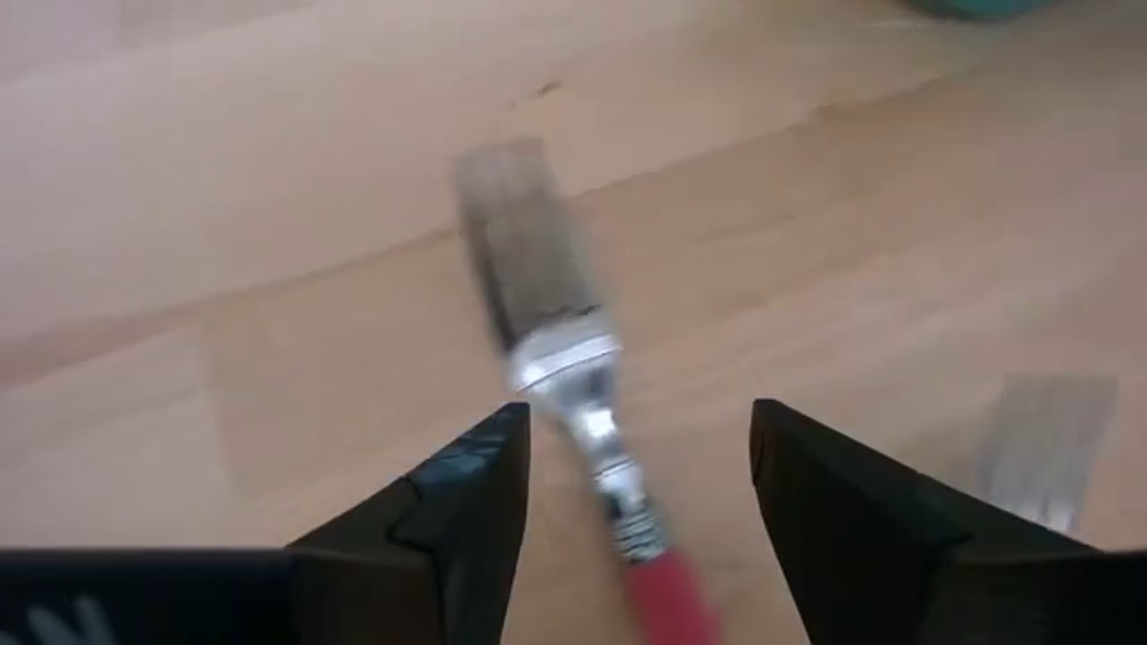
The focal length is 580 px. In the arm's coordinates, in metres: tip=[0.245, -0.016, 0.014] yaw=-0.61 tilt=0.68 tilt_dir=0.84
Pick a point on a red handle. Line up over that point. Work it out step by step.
Red handle: at (658, 606)
Where the gripper would land: (614, 444)
Error right in the picture ≈ 0.008 m
Error up in the picture ≈ -0.034 m
Picture right, in the arm's axes = (cos(yaw), sin(yaw)) = (cos(-0.61), sin(-0.61)) = (0.820, -0.573)
Picture up, in the arm's axes = (-sin(yaw), cos(yaw)) = (0.573, 0.820)
Move = error right × picture right + error up × picture up = 0.008 × (0.820, -0.573) + (-0.034) × (0.573, 0.820) = (-0.013, -0.032) m
Target = tip + move = (0.245, -0.016) + (-0.013, -0.032) = (0.232, -0.048) m
Length of the move = √((-0.013)² + (-0.032)²) = 0.035 m
Lined up already (within 0.02 m)? 0.035 ≥ 0.02, so no
